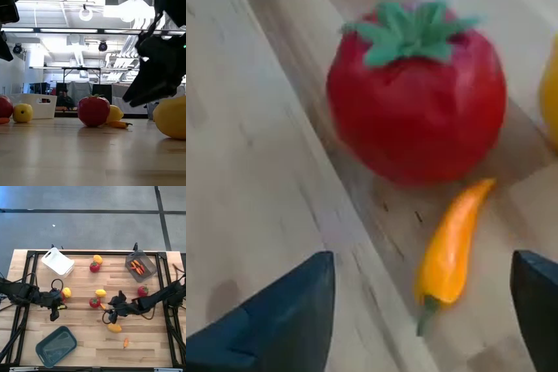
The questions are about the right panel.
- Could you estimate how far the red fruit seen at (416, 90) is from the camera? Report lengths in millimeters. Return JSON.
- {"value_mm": 129}
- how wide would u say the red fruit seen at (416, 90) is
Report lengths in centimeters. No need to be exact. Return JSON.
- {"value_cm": 6}
